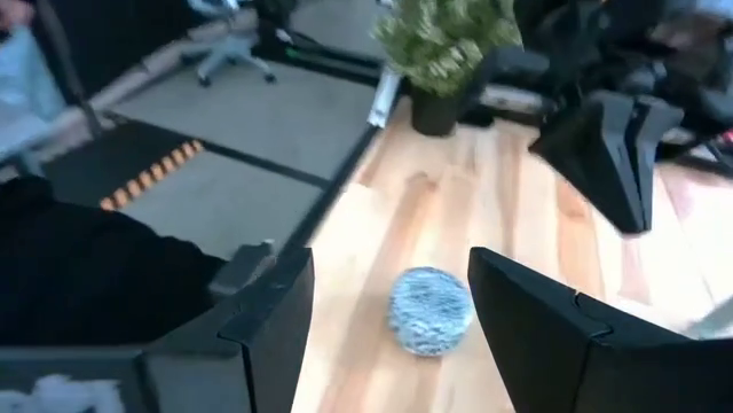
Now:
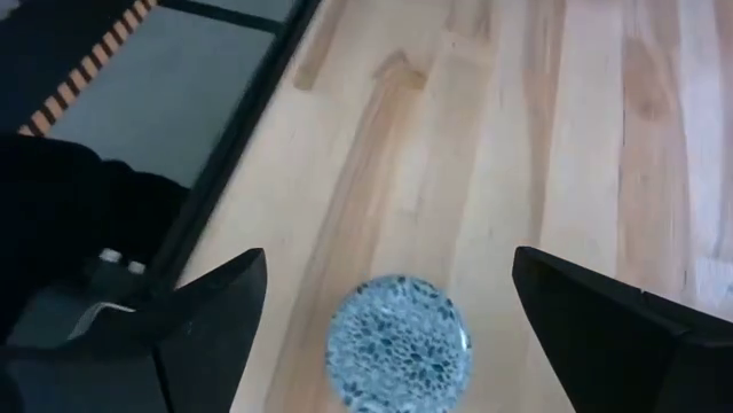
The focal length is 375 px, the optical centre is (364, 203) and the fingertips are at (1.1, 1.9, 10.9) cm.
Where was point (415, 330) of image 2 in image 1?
[441, 290]
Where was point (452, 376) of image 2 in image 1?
[462, 314]
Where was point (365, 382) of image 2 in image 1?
[415, 312]
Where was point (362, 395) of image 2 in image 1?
[413, 318]
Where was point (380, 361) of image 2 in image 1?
[423, 303]
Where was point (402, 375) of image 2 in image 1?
[435, 310]
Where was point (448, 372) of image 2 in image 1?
[459, 311]
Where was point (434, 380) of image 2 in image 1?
[452, 314]
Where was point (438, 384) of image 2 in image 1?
[454, 317]
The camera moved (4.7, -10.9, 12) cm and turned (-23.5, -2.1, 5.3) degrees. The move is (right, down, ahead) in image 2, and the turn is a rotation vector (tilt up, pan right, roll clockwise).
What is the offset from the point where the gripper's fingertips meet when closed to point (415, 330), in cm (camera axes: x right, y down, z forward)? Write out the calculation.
In image 1: (441, 290)
Lens distortion: small
Corrected for the turn = (441, 290) rotated by (23.5, 2.1, -5.3) degrees = (456, 126)
Parallax in y = 126 - 330 = -204 px
Pixels from centre = 126 - 203 = -77 px
Depth = (focal length × move down - pixels from centre × move ahead) / parallax = (375 × (-10.9) - (-77) × 12) / (-204) = (-4087.5 - (-924)) / (-204) = -3163.5 / (-204) = 15.5 cm
Right of the camera = (x - centre x) × depth / focal length = (415 - 364) × 15.5 / 375 = 2.1 cm
Down from the camera = (y - centre y) × depth / focal length = (330 - 203) × 15.5 / 375 = 5.2 cm
Offset = (right, down, depth) - fingertips = (2.1, 5.2, 15.5) - (1.1, 1.9, 10.9) = (1.0, 3.3, 4.6) cm
Would the fingertips close on that exact spot? no
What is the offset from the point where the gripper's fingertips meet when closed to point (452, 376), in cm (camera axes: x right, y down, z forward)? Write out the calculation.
In image 1: (462, 314)
Lens distortion: small
Corrected for the turn = (462, 314) rotated by (23.5, 2.1, -5.3) degrees = (476, 147)
Parallax in y = 147 - 376 = -229 px
Pixels from centre = 147 - 203 = -56 px
Depth = (focal length × move down - pixels from centre × move ahead) / parallax = (375 × (-10.9) - (-56) × 12) / (-229) = (-4087.5 - (-672)) / (-229) = -3415.5 / (-229) = 14.9 cm
Right of the camera = (x - centre x) × depth / focal length = (452 - 364) × 14.9 / 375 = 3.5 cm
Down from the camera = (y - centre y) × depth / focal length = (376 - 203) × 14.9 / 375 = 6.9 cm
Offset = (right, down, depth) - fingertips = (3.5, 6.9, 14.9) - (1.1, 1.9, 10.9) = (2.4, 5.0, 4.0) cm
Would the fingertips close on that exact spot? no
